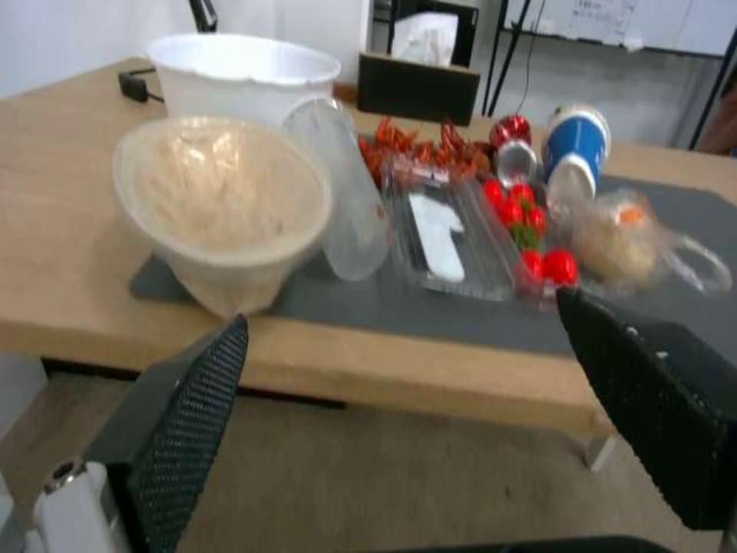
[request] From this vantage point, how far off is the point at (378, 213) (meters)? Round it.
[reply] 0.29
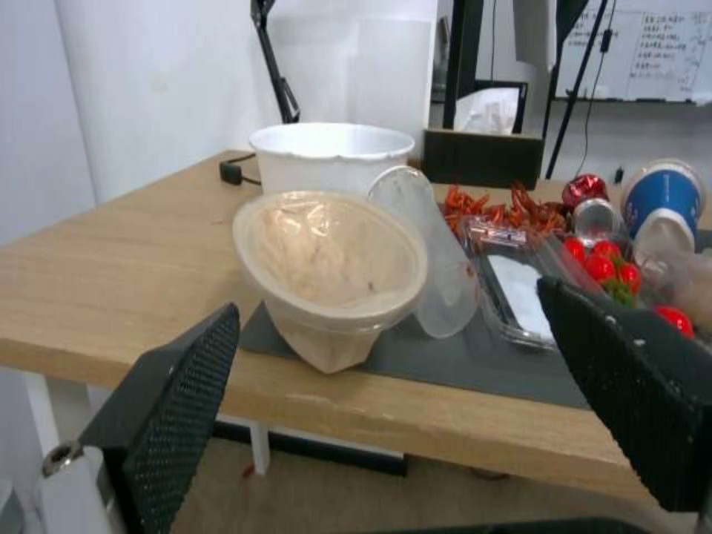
[request] From this vantage point, how far off is the point at (646, 81) (meters)? Round it.
[reply] 2.16
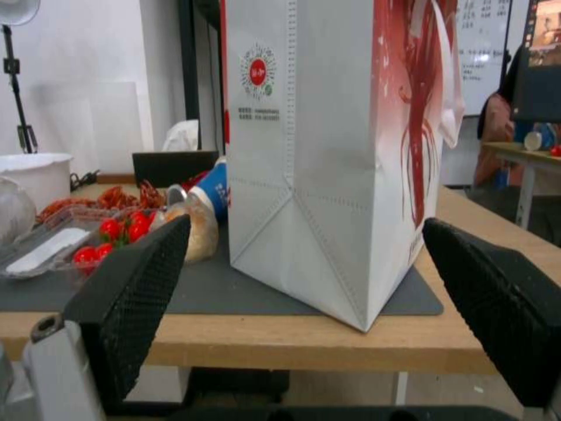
[request] From this vantage point, how far off is the point at (107, 129) (meters)? Round it.
[reply] 0.83
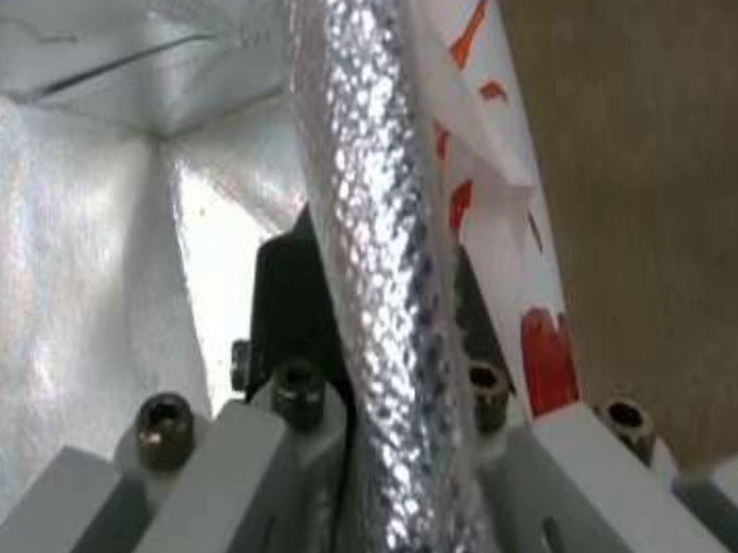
[request] From this vantage point, how far off is the point at (584, 68) (meters)? Round it.
[reply] 1.09
